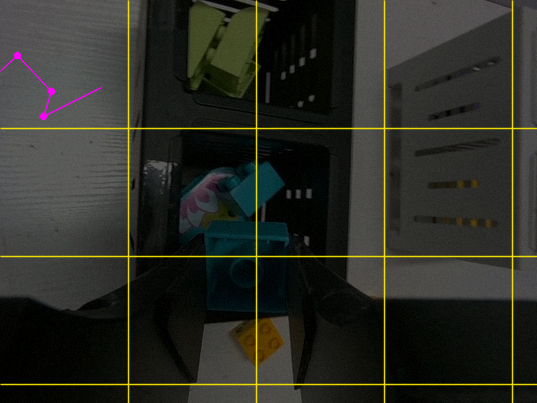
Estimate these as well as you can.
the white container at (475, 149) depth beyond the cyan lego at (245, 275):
13.8 cm
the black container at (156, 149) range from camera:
14.0 cm
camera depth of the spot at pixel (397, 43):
36.7 cm
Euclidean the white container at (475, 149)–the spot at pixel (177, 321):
27.4 cm
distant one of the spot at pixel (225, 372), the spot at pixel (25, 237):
The spot at pixel (225, 372)
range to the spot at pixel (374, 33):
35.4 cm
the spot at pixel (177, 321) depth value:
8.7 cm
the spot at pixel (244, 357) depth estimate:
29.5 cm
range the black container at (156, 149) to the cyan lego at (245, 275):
6.3 cm
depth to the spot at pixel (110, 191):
25.2 cm
